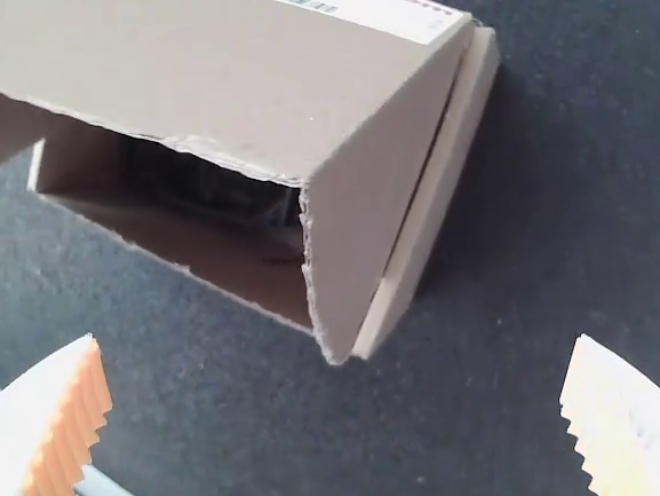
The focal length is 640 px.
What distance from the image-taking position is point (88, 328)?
0.381 m

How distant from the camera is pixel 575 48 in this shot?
265 mm

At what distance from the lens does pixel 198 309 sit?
351 millimetres

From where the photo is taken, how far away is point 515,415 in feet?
0.998

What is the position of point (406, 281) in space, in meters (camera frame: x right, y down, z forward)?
(0.031, 0.013, 0.255)

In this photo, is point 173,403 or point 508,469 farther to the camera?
point 173,403

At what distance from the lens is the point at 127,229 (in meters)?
0.266

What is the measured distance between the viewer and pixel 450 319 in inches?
12.09

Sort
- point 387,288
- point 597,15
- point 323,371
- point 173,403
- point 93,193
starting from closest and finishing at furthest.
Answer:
point 387,288
point 597,15
point 93,193
point 323,371
point 173,403

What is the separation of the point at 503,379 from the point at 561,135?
0.408 feet

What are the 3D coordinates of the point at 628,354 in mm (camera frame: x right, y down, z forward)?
(150, 53, 280)

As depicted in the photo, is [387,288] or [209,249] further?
[209,249]

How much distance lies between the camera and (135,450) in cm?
38.8

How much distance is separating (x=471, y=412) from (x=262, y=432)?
0.399 feet

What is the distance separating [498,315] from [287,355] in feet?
0.377

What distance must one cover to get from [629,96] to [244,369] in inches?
9.95

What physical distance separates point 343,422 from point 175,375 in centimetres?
10.6

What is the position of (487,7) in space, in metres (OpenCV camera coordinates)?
(0.076, -0.116, 0.274)

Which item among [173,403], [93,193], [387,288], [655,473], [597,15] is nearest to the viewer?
[655,473]

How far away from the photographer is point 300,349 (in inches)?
13.20

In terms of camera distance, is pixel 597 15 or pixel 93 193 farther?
pixel 93 193

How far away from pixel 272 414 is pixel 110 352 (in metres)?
0.116

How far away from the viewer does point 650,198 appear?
0.871 ft
